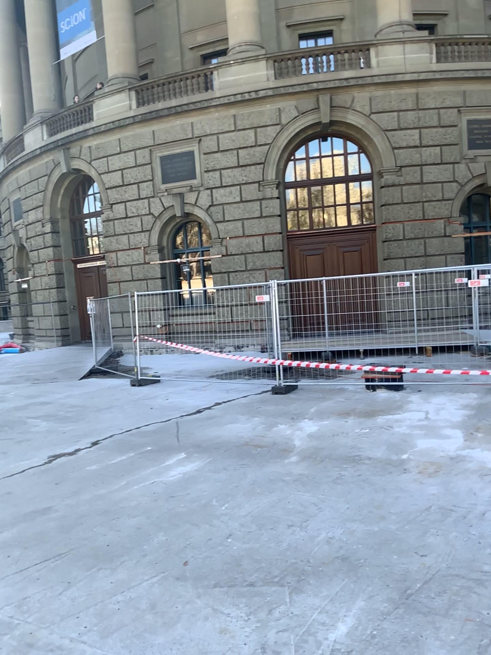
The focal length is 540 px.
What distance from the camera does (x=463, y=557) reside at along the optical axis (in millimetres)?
3209

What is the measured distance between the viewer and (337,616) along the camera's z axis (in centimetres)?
268

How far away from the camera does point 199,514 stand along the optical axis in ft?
13.4

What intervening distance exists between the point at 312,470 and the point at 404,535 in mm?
1466

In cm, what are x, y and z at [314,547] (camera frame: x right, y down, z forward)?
(44, 144, 343)

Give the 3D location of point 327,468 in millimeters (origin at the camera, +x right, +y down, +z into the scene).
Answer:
(765, 1363, 4996)

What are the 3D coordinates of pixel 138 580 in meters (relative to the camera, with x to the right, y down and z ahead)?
(-0.61, 1.50, 3.11)

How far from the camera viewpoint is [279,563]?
3248mm

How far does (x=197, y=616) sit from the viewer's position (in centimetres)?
273

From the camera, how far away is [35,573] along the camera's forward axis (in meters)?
3.27

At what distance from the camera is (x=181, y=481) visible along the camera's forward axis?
15.9 feet

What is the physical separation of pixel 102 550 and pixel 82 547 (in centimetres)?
16

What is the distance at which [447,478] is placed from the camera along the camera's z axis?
456cm

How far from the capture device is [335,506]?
4.09 m
